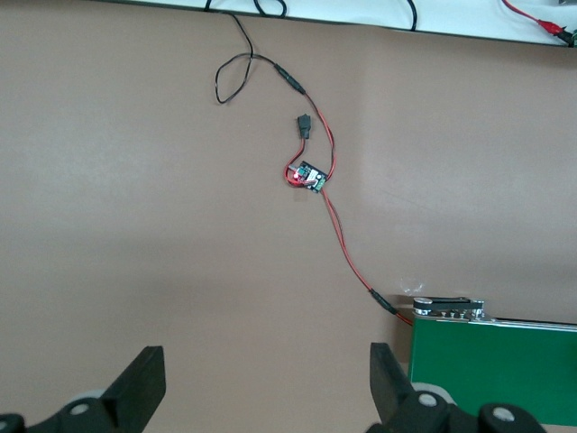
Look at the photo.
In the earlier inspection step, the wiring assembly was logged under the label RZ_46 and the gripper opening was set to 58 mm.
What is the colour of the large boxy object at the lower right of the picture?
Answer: Green
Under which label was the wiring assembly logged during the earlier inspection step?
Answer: The wiring assembly was logged under the label RZ_46.
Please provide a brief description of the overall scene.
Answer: The photo shows a plain brownish surface on which red and black wires run through a small circuit board towards a green boxy object at the lower right. Two black gripper fingers are visible along the bottom edge, and part of a white surface with cables appears along the top edge.
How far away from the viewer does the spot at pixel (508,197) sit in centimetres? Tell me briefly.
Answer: In this image, the depth of the spot at pixel (508,197) is roughly 58.9 cm.
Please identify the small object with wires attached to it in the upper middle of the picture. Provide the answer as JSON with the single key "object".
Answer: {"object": "small circuit board"}
